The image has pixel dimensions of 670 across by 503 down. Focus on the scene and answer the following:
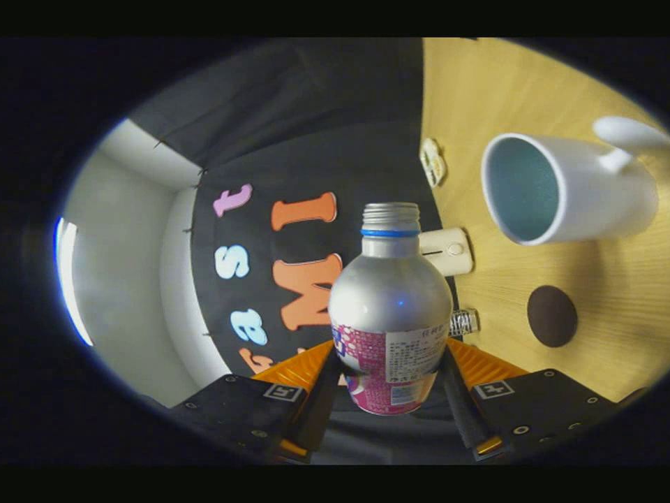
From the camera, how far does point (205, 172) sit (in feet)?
3.543

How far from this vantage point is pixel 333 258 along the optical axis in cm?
84.0

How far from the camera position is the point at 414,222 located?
102mm

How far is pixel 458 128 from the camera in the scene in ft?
1.019

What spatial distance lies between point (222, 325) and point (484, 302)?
3.626ft

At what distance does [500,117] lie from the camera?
0.177 metres

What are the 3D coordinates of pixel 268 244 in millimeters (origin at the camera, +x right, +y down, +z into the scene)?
(-276, -36, 917)

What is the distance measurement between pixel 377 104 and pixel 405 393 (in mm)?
985

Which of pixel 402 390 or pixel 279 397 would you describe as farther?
pixel 402 390

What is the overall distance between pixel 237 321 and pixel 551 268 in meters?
1.111

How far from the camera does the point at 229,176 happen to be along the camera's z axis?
3.295 ft

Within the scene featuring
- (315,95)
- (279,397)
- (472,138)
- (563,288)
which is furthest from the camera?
(315,95)

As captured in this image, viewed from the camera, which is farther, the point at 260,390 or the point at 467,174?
the point at 467,174

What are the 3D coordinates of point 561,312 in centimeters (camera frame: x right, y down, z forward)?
(24.2, 7.6, 14.8)

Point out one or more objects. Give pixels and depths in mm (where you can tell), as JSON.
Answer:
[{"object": "wooden table", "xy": [628, 300]}, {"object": "bottle", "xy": [390, 314], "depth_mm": 92}, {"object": "white cup", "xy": [569, 187]}, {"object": "dark round coaster", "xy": [551, 316], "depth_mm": 167}]

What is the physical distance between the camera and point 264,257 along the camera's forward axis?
92.1cm

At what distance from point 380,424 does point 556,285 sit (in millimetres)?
1072

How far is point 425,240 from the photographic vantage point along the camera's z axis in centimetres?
47.0
